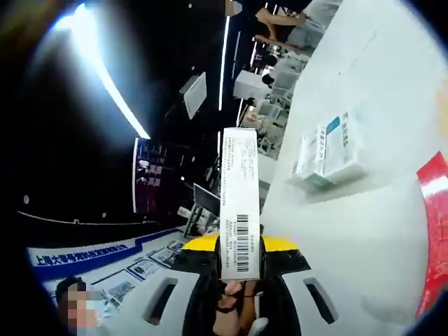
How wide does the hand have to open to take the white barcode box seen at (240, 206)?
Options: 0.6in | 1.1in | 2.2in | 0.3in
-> 1.1in
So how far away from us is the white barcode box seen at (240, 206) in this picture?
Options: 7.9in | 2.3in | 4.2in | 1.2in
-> 4.2in
